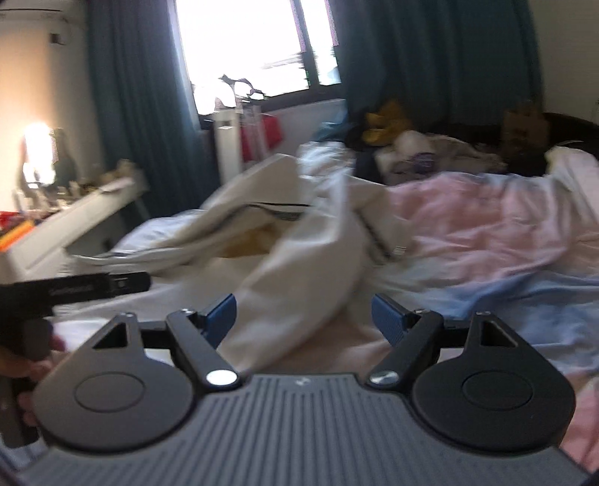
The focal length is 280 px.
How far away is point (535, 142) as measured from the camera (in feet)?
3.39

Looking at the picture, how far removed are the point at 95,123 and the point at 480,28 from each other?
2.86m

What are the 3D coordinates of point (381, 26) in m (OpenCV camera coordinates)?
(0.407, -1.136, 1.155)

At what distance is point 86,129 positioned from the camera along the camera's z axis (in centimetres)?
159.2

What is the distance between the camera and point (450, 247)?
39.9 cm

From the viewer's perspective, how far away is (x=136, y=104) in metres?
1.56

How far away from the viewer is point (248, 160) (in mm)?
1431

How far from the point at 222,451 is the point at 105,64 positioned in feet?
8.30

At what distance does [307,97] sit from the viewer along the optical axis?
1.58 m

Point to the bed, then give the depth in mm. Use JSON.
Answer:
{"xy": [487, 292], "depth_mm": 299}

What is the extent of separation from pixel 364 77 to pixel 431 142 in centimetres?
54.7

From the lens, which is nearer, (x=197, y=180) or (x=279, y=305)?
(x=279, y=305)

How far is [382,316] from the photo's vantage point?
11.7cm

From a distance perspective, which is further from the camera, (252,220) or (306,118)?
(306,118)

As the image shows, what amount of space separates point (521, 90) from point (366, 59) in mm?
1026

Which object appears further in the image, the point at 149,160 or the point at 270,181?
the point at 149,160

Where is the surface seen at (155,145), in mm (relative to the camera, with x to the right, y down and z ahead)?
(-1056, -642, 1688)

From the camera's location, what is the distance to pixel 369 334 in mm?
296
